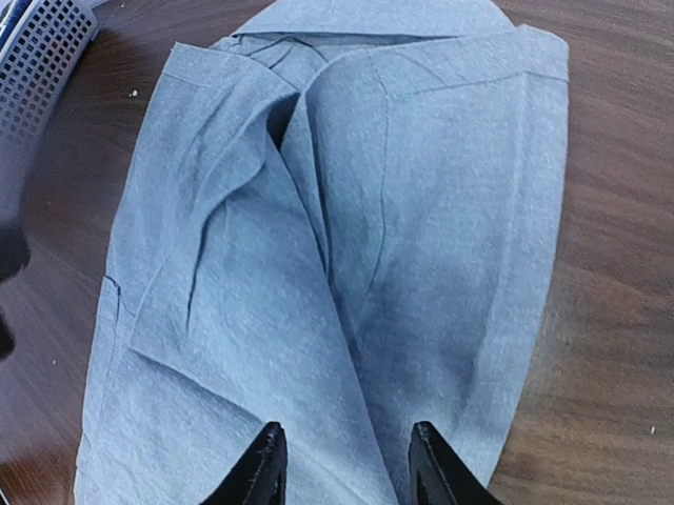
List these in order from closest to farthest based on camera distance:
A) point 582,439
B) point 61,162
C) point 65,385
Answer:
point 582,439 < point 65,385 < point 61,162

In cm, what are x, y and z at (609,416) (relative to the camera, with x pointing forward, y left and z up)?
(10.9, -11.2, -6.9)

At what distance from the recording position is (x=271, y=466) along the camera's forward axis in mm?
76

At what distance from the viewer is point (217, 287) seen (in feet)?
0.418

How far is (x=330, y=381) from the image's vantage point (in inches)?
4.58

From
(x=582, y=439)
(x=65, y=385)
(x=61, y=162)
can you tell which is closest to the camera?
(x=582, y=439)

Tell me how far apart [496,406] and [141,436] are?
0.546 ft

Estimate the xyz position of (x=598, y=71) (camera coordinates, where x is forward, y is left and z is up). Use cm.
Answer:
(13.6, -13.3, 9.3)

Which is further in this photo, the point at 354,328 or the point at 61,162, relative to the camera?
the point at 61,162

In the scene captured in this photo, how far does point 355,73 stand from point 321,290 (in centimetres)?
9.6

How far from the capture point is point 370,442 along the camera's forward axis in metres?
0.115

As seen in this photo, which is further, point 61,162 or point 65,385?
point 61,162

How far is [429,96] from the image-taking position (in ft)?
0.458

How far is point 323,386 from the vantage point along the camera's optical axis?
11.6 cm

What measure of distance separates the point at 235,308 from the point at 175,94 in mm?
150

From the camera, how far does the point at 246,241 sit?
0.123 m

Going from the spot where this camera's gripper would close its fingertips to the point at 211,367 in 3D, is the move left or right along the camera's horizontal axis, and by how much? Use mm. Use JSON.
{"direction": "left", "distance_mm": 58}

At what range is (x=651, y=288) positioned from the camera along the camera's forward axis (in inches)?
4.44

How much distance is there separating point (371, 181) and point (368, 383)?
0.272 ft

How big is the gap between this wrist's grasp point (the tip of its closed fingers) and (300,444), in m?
0.036

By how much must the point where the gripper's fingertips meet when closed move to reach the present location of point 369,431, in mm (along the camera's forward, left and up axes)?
(25, -8, -10)

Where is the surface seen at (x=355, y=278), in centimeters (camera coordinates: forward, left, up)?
(14.6, -0.5, -1.1)

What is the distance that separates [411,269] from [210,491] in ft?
0.458

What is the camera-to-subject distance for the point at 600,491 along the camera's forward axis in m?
0.101

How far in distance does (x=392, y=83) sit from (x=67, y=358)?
0.295 metres

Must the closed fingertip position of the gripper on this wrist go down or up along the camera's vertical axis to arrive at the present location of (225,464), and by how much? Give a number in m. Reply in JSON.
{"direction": "down", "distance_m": 0.041}
